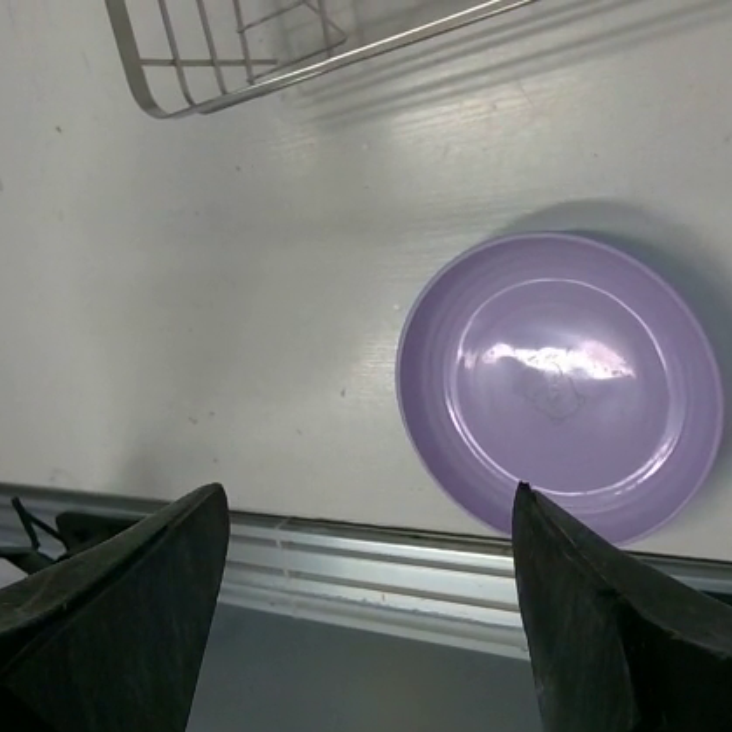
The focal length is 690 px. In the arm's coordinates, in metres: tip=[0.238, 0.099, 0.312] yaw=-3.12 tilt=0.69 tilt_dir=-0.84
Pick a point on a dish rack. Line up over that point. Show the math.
Dish rack: pixel (220, 53)
Going straight down, the gripper lands at: (630, 282)
Gap right in the image ≈ -0.291 m
Gap up in the image ≈ 0.134 m
Image right, in the arm's axes = (cos(yaw), sin(yaw)) = (cos(-3.12), sin(-3.12)) = (-1.000, -0.022)
Image up, in the arm's axes = (-sin(yaw), cos(yaw)) = (0.022, -1.000)
Move = gap right · image right + gap up · image up = -0.291 · (-1.000, -0.022) + 0.134 · (0.022, -1.000) = (0.294, -0.128) m
New position = tip + move = (0.238, 0.099) + (0.294, -0.128) = (0.532, -0.029) m
Length of the move = √(0.294² + (-0.128)²) = 0.321 m
Lined up before moving (within 0.02 m)? 0.321 ≥ 0.02, so no
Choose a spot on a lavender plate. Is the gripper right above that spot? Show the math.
Lavender plate: pixel (558, 371)
Going straight down, the gripper lands at: (630, 282)
Gap right in the image ≈ -0.039 m
Gap up in the image ≈ -0.060 m
Image right, in the arm's axes = (cos(yaw), sin(yaw)) = (cos(-3.12), sin(-3.12)) = (-1.000, -0.022)
Image up, in the arm's axes = (-sin(yaw), cos(yaw)) = (0.022, -1.000)
Move = gap right · image right + gap up · image up = -0.039 · (-1.000, -0.022) + (-0.060) · (0.022, -1.000) = (0.038, 0.061) m
New position = tip + move = (0.238, 0.099) + (0.038, 0.061) = (0.276, 0.160) m
Length of the move = √(0.038² + 0.061²) = 0.072 m
Lined up (within 0.02 m)? 0.072 ≥ 0.02, so no
